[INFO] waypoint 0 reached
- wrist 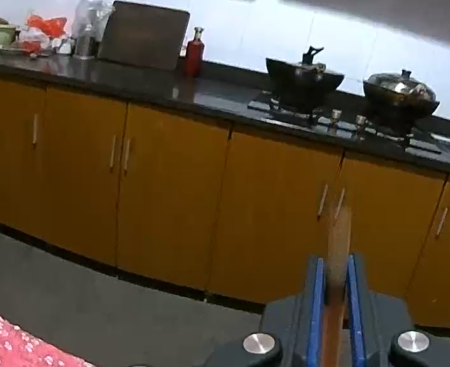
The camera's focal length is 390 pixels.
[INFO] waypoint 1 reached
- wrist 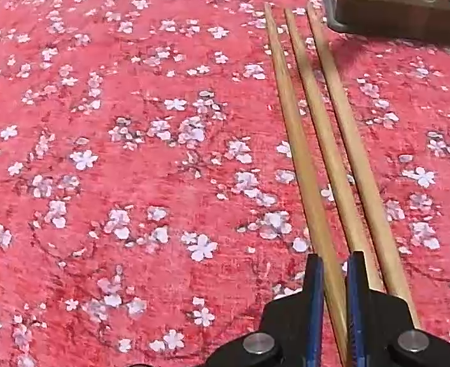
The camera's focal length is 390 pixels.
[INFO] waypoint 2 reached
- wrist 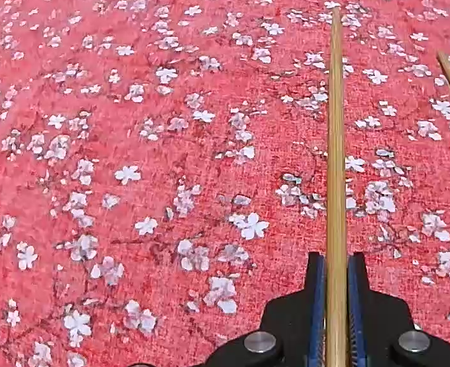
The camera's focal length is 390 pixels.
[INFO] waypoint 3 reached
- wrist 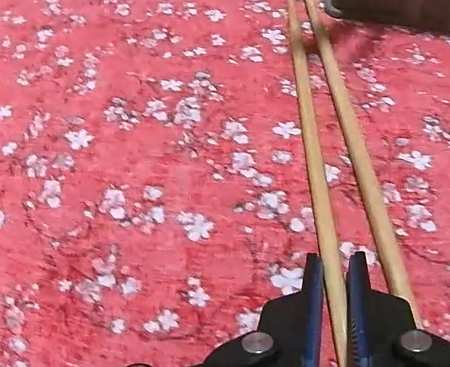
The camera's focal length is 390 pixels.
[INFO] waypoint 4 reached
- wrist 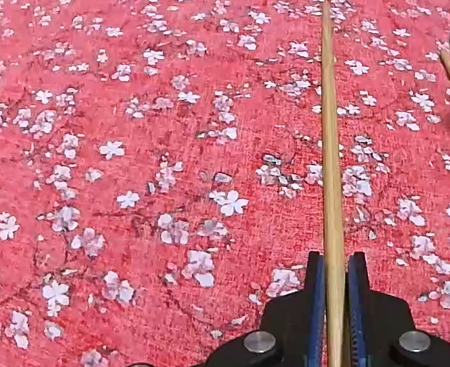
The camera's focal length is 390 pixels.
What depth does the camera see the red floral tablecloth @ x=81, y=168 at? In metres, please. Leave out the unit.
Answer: 0.16
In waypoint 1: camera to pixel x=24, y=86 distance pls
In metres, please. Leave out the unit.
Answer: 0.21
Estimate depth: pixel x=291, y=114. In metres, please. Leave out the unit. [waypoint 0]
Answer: 1.39
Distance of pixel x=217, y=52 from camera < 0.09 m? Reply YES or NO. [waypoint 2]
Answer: NO
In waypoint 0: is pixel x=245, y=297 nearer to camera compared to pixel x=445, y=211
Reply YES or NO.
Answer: NO
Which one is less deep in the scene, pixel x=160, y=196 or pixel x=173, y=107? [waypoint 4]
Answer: pixel x=160, y=196
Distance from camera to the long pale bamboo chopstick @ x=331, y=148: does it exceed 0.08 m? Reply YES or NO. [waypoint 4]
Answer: YES
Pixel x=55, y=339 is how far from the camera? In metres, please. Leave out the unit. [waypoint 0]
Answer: 1.18
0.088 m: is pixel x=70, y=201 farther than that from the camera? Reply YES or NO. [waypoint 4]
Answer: YES
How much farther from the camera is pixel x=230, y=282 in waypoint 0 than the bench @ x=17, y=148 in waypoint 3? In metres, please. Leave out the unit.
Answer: 1.31
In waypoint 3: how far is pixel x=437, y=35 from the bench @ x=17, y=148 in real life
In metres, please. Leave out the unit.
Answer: 0.24
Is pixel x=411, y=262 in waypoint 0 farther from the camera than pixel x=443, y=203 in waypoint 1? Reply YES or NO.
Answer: YES
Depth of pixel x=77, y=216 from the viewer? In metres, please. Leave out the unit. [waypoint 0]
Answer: 1.52
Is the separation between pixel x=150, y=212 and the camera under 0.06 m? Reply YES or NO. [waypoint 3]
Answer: NO
